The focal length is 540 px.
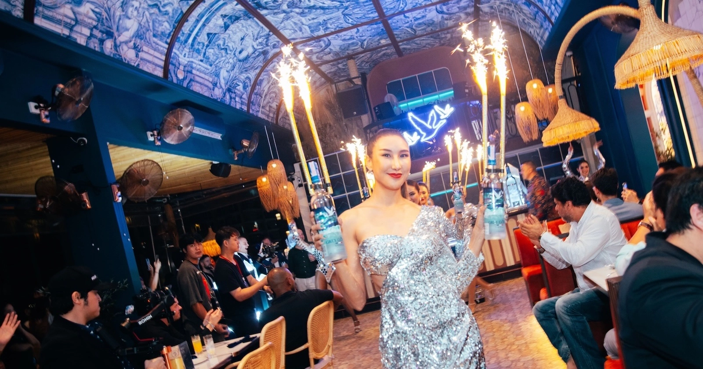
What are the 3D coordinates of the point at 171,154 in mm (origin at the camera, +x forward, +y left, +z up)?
(7418, 2471, 412)

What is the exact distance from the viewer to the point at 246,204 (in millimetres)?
12969

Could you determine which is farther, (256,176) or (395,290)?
(256,176)

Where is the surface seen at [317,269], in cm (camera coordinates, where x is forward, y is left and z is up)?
(221, 14, -35)

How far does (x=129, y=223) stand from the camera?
34.2 ft

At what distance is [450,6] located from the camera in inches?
349

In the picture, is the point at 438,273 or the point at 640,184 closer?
the point at 438,273

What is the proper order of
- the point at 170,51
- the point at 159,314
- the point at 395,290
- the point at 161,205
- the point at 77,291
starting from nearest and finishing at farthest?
the point at 395,290 → the point at 77,291 → the point at 159,314 → the point at 170,51 → the point at 161,205

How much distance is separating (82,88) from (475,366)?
421 centimetres

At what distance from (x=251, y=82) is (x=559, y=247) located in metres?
6.63

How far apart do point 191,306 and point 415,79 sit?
300 inches

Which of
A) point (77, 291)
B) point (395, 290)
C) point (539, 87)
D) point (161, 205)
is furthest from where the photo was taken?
point (161, 205)

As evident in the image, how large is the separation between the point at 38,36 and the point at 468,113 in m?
8.03

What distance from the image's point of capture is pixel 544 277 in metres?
4.77

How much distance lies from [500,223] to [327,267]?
0.67m

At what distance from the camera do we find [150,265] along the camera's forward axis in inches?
278

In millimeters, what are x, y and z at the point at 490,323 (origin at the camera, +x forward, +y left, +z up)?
(5996, -1540, -1535)

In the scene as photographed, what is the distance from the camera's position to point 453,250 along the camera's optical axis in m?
4.94

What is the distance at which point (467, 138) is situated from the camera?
34.7ft

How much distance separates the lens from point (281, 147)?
11.9 meters

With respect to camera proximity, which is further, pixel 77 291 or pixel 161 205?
pixel 161 205

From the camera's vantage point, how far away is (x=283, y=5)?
7.24 metres

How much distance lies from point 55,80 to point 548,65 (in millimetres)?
8737
